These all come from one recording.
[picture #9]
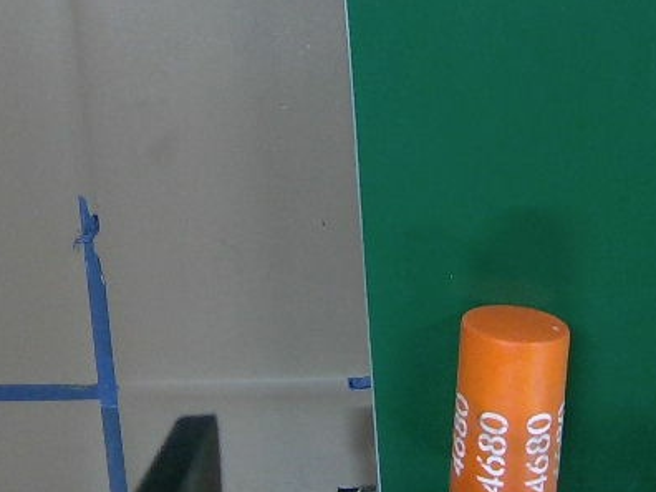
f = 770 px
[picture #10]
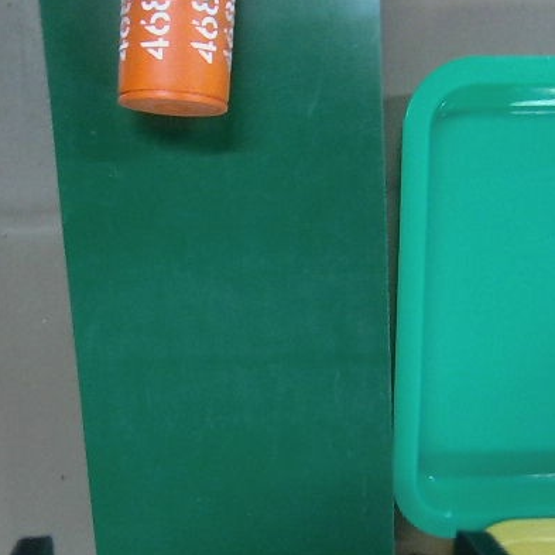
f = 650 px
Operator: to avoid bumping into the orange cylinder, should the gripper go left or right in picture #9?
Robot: left
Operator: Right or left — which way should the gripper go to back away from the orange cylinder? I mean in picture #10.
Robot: right
